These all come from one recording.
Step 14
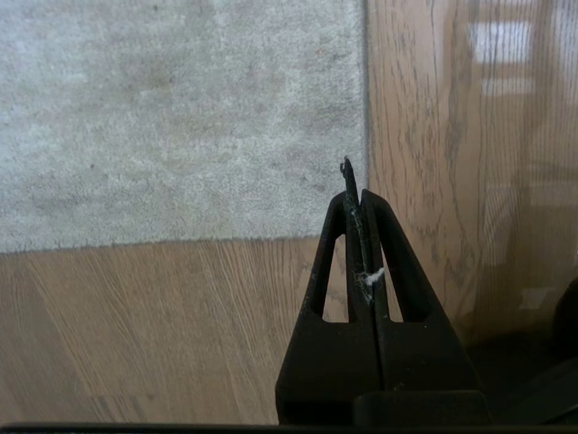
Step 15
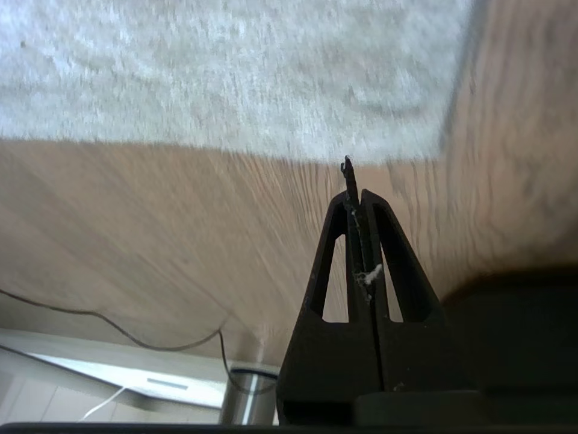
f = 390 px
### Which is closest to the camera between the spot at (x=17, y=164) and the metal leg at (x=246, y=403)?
The nearer one is the spot at (x=17, y=164).

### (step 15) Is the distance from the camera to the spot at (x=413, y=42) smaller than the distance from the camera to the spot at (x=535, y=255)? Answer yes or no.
yes

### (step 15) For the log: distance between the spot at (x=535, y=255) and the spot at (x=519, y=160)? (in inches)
~7.0 in

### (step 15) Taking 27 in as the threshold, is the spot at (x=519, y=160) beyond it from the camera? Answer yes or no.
no

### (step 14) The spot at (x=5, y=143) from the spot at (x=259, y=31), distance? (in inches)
They're about 13.5 in apart.

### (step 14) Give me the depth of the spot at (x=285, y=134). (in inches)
Depth: 17.6 in.

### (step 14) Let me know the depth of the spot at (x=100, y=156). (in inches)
About 19.4 in from the camera.

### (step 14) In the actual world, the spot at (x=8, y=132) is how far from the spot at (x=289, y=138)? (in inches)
13.5 in or so.

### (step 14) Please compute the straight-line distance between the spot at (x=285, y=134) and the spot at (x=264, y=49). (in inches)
About 3.6 in.

